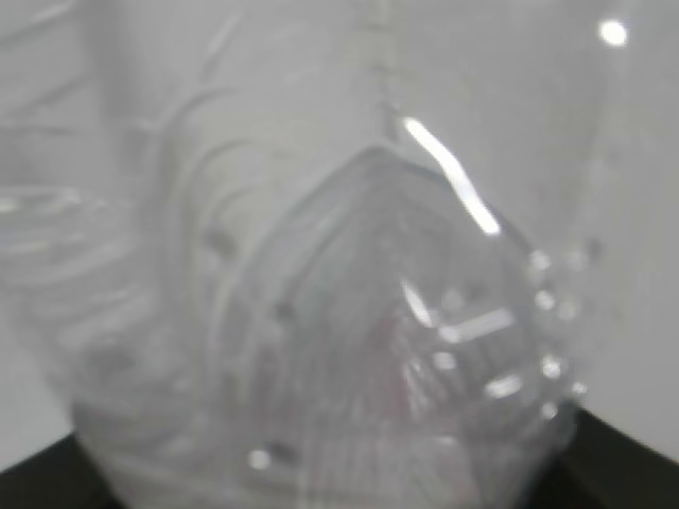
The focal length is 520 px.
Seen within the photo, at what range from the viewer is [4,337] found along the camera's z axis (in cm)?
26.6

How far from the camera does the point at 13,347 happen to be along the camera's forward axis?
0.883 ft

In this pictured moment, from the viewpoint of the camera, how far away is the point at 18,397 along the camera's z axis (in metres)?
0.272

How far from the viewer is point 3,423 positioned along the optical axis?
0.864 ft

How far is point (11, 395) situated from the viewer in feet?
0.879

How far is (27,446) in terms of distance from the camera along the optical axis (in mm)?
279

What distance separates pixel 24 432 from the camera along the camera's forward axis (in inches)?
10.88
